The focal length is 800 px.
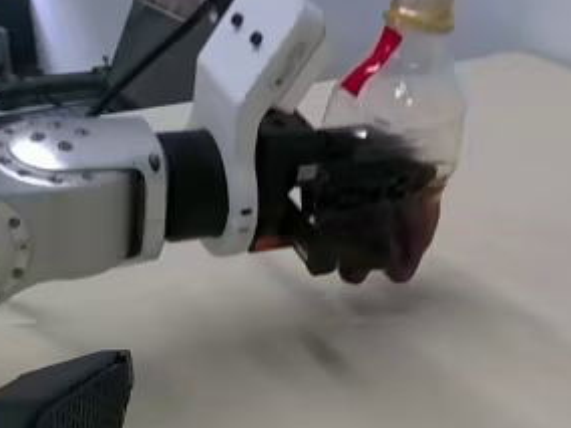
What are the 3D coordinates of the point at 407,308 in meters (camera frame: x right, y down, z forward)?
(0.068, 0.053, 0.434)

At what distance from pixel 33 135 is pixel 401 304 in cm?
21.9

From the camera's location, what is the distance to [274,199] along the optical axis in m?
0.36

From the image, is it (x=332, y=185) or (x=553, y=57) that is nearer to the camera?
(x=332, y=185)

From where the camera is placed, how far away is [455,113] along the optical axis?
15.30 inches

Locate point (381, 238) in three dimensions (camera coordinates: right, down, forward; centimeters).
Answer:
(4.8, 1.3, 39.3)

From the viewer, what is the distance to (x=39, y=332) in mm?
409

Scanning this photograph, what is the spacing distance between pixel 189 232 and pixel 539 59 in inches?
26.53

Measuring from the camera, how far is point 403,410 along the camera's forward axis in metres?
0.35

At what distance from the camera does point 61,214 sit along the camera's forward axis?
0.31 meters

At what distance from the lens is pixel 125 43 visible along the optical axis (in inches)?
43.35

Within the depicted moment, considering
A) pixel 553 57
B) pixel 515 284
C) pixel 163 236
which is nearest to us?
pixel 163 236

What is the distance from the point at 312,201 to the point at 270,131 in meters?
0.04

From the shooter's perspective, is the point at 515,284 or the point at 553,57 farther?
the point at 553,57

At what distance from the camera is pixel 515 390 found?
36.9 centimetres

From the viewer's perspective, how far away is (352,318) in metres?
0.42

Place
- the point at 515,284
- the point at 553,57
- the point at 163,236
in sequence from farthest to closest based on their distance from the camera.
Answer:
the point at 553,57 → the point at 515,284 → the point at 163,236

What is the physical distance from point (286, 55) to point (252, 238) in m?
0.09

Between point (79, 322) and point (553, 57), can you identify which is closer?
point (79, 322)

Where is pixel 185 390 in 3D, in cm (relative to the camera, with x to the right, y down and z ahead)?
(-4.6, 8.3, 36.7)

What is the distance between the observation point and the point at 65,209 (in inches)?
12.25

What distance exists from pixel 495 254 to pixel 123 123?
0.26 meters

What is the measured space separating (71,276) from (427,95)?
181mm
